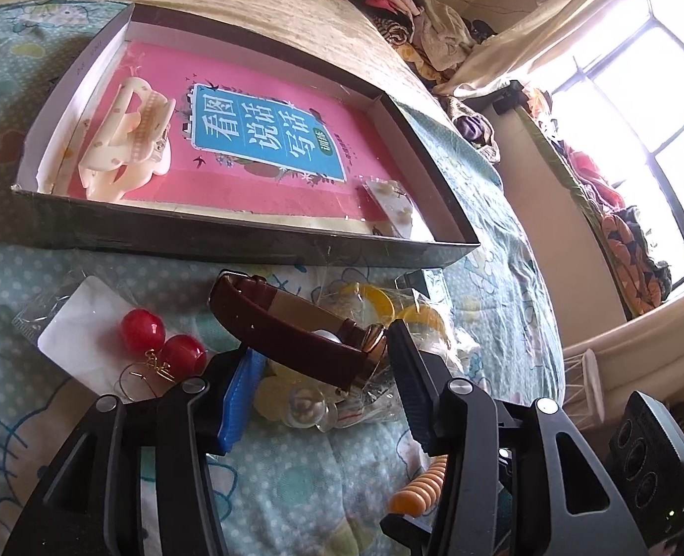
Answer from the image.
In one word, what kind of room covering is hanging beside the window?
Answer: Curtain
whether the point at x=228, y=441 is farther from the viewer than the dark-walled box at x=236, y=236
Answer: No.
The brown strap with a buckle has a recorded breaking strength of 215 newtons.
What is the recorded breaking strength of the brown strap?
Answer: The brown strap's recorded breaking strength is 215 newtons.
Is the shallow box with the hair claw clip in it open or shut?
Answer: Open at the top
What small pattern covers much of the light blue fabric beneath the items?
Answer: The fabric is covered with small pale dots.
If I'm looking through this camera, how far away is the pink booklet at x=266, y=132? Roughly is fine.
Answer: Depth: 193 millimeters.
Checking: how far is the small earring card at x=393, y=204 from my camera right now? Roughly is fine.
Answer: I'd estimate 230 millimeters.
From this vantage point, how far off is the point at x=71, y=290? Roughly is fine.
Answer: Estimated at 77 millimeters.
